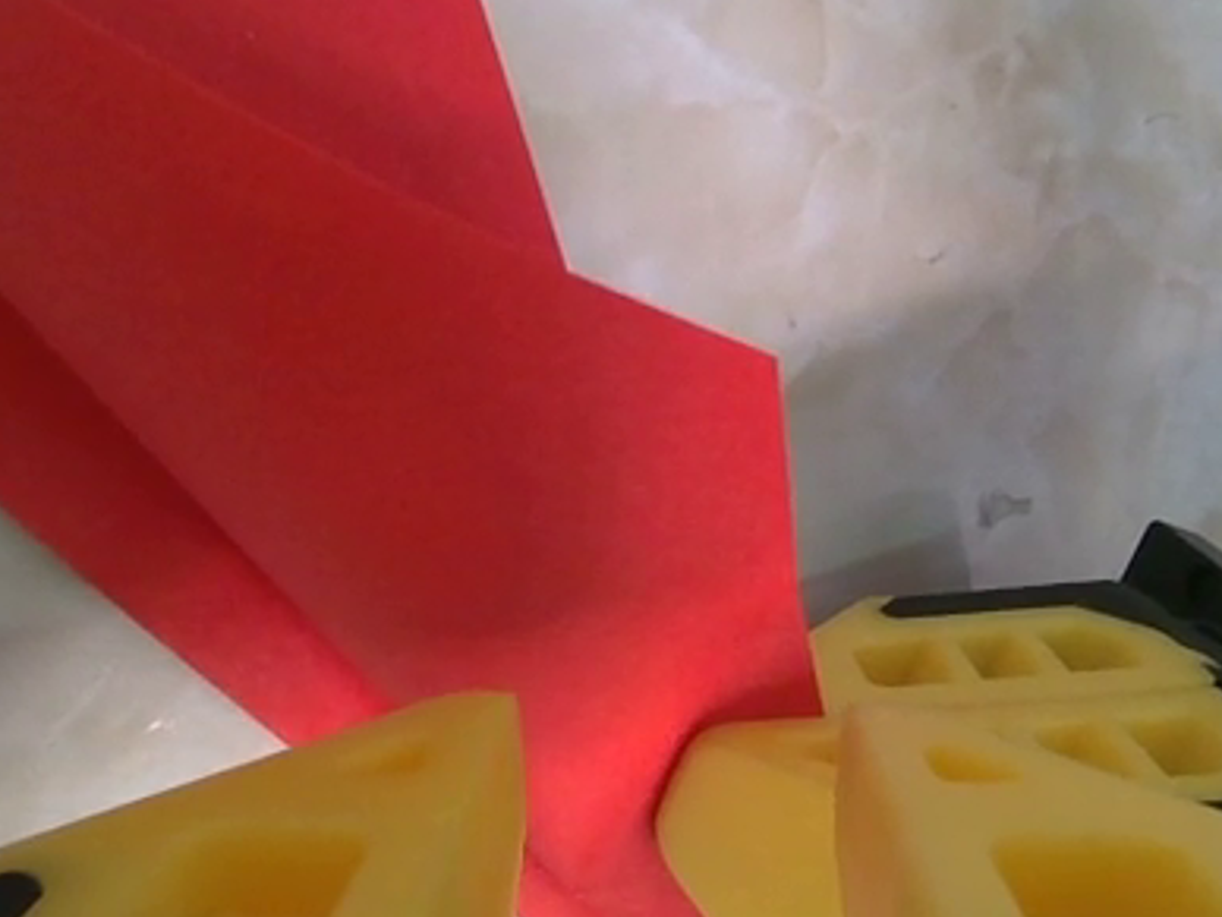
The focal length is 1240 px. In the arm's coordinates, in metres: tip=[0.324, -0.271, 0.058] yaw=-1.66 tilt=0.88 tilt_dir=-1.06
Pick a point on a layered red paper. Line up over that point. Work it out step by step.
Layered red paper: pixel (105, 127)
Going straight down, the gripper lands at: (447, 665)
Gap right in the picture ~ -0.029 m
Gap up in the picture ~ 0.049 m
Picture right, in the arm's axes = (cos(yaw), sin(yaw)) = (cos(-1.66), sin(-1.66)) = (-0.089, -0.996)
Picture up, in the arm's axes = (-sin(yaw), cos(yaw)) = (0.996, -0.089)
Move = gap right * picture right + gap up * picture up = -0.029 * (-0.089, -0.996) + 0.049 * (0.996, -0.089) = (0.051, 0.025) m
Goal = tip + move = (0.324, -0.271) + (0.051, 0.025) = (0.375, -0.246) m
Length of the move = sqrt(0.051**2 + 0.025**2) = 0.057 m
Lined up before the move (within 0.02 m)? 0.057 >= 0.02, so no
